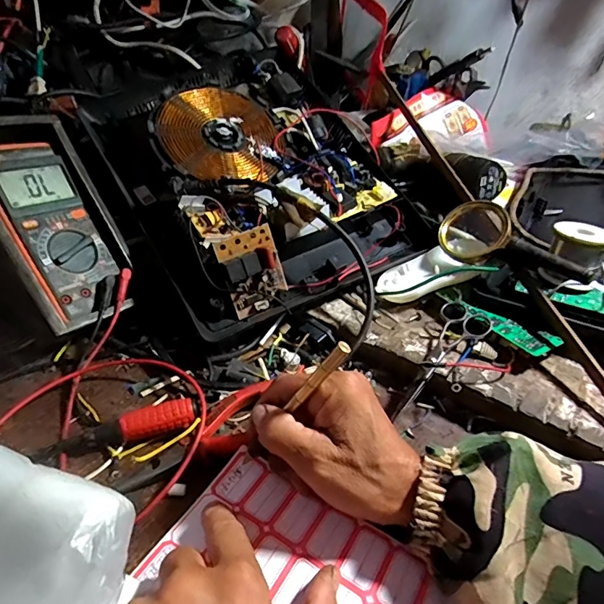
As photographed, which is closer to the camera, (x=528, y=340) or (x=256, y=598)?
(x=256, y=598)

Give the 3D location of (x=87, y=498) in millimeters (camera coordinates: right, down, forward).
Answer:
(-105, 96, 223)

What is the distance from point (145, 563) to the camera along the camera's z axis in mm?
270

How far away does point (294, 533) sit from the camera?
28.9 cm

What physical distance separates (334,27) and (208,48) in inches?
8.56

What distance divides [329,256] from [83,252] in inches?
9.43

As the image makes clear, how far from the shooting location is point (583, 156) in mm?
609

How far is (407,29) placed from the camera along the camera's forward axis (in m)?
0.81

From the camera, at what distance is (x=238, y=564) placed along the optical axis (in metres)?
0.22

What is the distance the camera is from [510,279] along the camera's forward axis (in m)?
0.44

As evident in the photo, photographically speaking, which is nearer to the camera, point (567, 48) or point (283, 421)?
point (283, 421)

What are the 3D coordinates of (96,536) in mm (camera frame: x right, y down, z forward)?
(-96, 109, 212)

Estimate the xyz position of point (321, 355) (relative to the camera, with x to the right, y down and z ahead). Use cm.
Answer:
(1.9, 5.0, 43.0)

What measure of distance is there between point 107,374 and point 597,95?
814mm

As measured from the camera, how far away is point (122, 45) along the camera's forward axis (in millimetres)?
713

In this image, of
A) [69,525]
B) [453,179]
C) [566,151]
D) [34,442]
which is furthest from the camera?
[566,151]

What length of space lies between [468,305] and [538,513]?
0.696 ft

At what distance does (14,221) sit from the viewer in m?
0.40

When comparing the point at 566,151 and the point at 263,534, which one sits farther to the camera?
the point at 566,151

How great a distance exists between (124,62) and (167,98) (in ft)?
0.94

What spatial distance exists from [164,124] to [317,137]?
17.9cm

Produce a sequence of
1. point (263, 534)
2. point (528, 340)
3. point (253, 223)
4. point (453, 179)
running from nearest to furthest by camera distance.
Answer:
1. point (263, 534)
2. point (528, 340)
3. point (253, 223)
4. point (453, 179)

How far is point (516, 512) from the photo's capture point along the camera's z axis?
0.26 m
